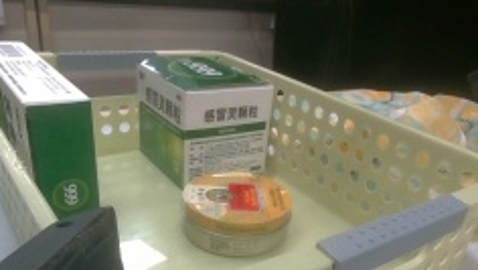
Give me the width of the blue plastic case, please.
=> I can't answer that: there isn't a blue plastic case in the photo.
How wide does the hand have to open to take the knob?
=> This photo doesn't show any knob.
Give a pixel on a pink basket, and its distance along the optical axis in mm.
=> No pink basket in view, so I can't say.
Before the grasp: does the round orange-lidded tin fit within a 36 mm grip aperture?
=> no
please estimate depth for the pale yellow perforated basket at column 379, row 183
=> I'd estimate 287 mm.
